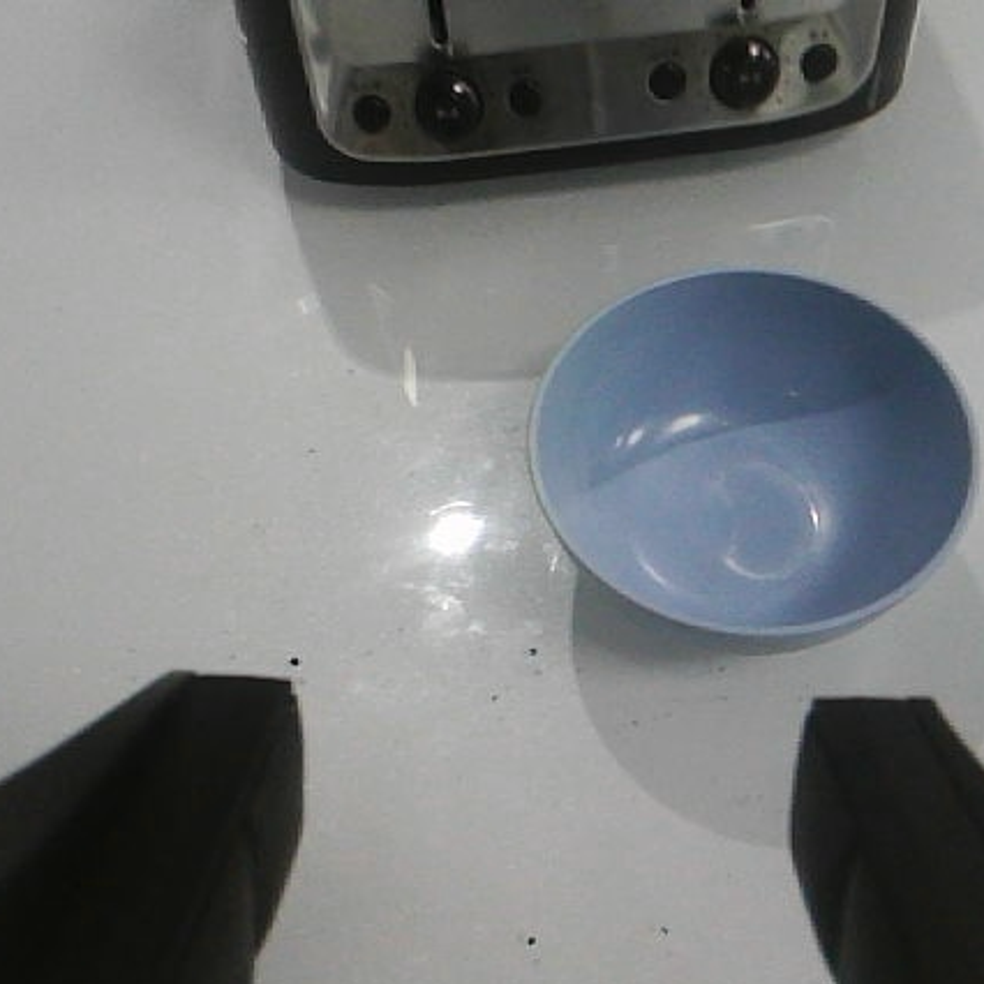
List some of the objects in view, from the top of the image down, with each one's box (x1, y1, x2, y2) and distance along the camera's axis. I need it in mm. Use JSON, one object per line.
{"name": "silver toaster", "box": [240, 0, 917, 182], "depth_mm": 434}
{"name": "blue bowl", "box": [529, 270, 975, 638], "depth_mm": 399}

